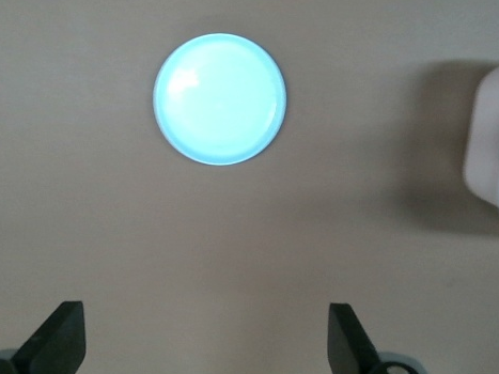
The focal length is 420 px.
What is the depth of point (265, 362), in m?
0.674
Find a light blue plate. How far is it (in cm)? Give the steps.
Pixel: (220, 90)
Endpoints: (154, 99), (285, 99)
Span in pixels = 285 - 154 = 131 px
True span ≈ 18.9 cm
Depth = focal length · true span / span in pixels = 420 · 18.9 / 131 = 60.6 cm
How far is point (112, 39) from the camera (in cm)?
59.9
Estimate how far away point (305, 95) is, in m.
0.607
